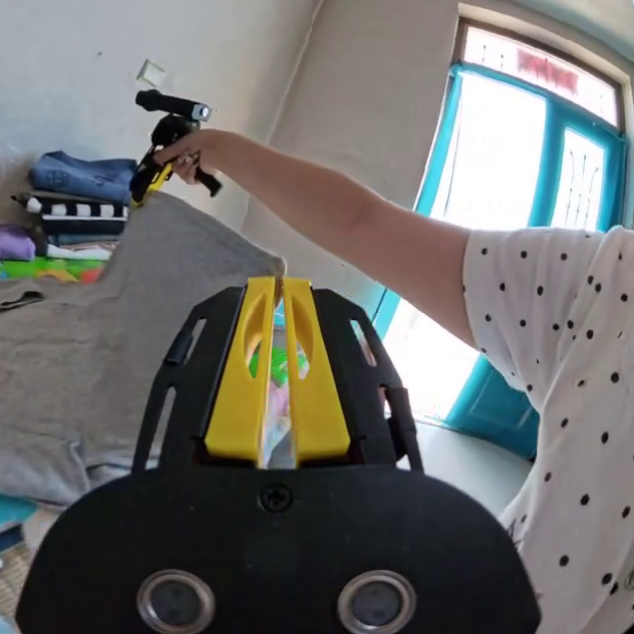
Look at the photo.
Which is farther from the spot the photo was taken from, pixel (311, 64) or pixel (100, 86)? Pixel (311, 64).
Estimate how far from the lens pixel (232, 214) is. 1.78 m.
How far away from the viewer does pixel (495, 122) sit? 1.45 m.
